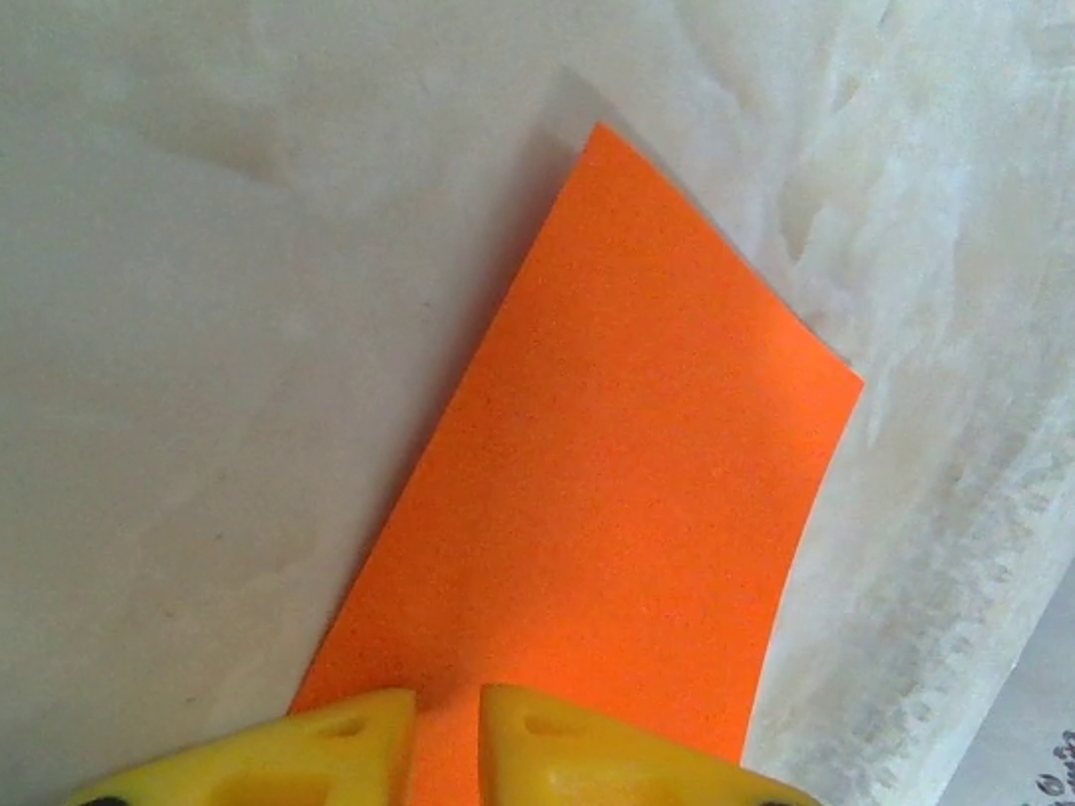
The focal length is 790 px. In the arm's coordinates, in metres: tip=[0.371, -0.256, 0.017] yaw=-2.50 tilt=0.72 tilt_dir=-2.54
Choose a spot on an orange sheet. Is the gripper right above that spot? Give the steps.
Orange sheet: at (586, 546)
Spot straight below the gripper: (436, 717)
Error right in the picture ≈ 0.024 m
Error up in the picture ≈ 0.014 m
Picture right, in the arm's axes = (cos(yaw), sin(yaw)) = (cos(-2.50), sin(-2.50)) = (-0.801, -0.598)
Picture up, in the arm's axes = (-sin(yaw), cos(yaw)) = (0.598, -0.801)
Move = error right · picture right + error up · picture up = 0.024 · (-0.801, -0.598) + 0.014 · (0.598, -0.801) = (-0.011, -0.026) m
Goal = tip + move = (0.371, -0.256) + (-0.011, -0.026) = (0.360, -0.282) m
Distance to move = √((-0.011)² + (-0.026)²) = 0.028 m
Lined up (within 0.02 m)? 0.028 ≥ 0.02, so no
